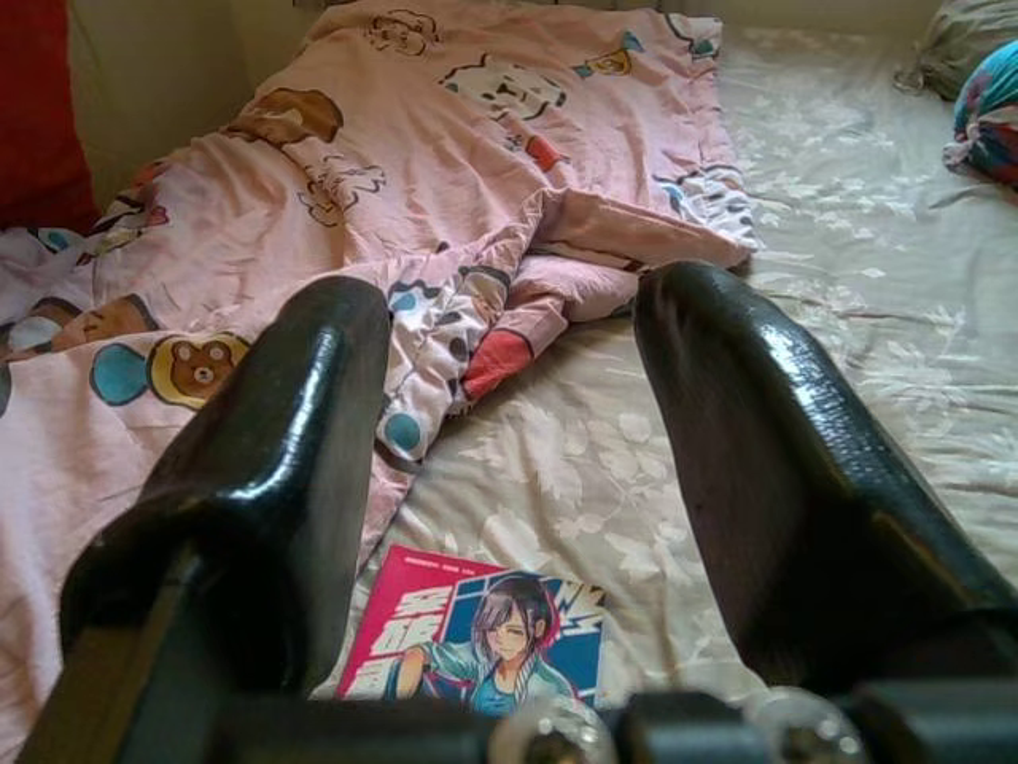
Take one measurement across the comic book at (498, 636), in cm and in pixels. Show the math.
Real size ≈ 14.7 cm
Opposite edges: (363, 621), (599, 648)
Size in the image = sqrt((599 - 363)^2 + (648 - 621)^2) = 238 px
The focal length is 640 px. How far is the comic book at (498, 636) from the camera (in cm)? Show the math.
Distance from the camera = focal length * real size / size in the image = 640 * 14.7 / 238 = 39.5 cm
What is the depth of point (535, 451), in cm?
51.1
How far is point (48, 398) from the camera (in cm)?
44.8
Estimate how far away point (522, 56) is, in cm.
103.7
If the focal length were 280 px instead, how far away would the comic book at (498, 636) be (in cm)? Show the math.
Distance from the camera = focal length * real size / size in the image = 280 * 14.7 / 238 = 17.3 cm
